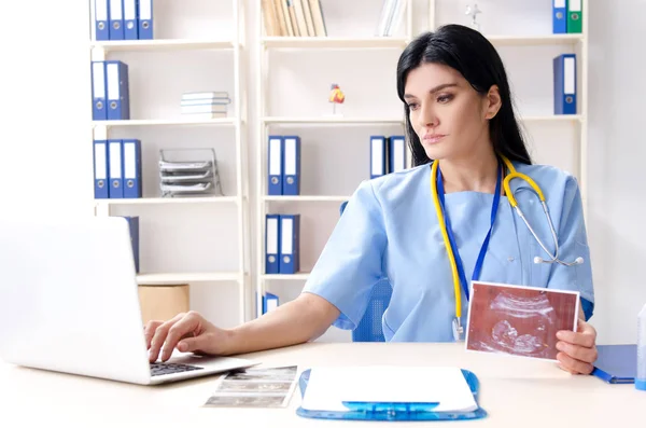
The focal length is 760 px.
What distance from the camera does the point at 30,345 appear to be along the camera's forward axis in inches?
45.4

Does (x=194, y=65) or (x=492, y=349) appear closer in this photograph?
(x=492, y=349)

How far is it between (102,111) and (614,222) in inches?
97.5

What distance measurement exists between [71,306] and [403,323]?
2.58 feet

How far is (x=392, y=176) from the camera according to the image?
1.76 m

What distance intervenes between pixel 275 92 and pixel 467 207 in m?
2.23

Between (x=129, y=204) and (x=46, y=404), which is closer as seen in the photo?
(x=46, y=404)

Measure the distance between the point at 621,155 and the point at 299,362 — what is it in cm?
281

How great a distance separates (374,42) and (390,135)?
18.5 inches

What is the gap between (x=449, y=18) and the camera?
3670 millimetres

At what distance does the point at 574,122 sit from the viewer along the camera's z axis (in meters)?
3.64

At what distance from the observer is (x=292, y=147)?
3451 millimetres

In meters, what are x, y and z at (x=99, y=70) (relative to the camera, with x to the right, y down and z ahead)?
(-1.04, -0.66, 3.51)

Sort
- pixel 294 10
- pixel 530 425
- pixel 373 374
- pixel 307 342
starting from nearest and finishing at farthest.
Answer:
pixel 530 425
pixel 373 374
pixel 307 342
pixel 294 10

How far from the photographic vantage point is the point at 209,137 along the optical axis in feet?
12.3

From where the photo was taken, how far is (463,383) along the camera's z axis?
1.05m

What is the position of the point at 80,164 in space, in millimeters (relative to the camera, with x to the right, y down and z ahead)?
(-1217, -248, 3789)

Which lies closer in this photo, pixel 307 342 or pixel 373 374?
pixel 373 374

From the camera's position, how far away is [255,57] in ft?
12.1

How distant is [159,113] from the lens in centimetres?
376

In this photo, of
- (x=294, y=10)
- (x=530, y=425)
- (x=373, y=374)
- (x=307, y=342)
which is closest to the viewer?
(x=530, y=425)

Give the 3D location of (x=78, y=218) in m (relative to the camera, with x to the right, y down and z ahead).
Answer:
(-0.33, 0.01, 1.00)

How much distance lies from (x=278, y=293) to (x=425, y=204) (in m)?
2.18
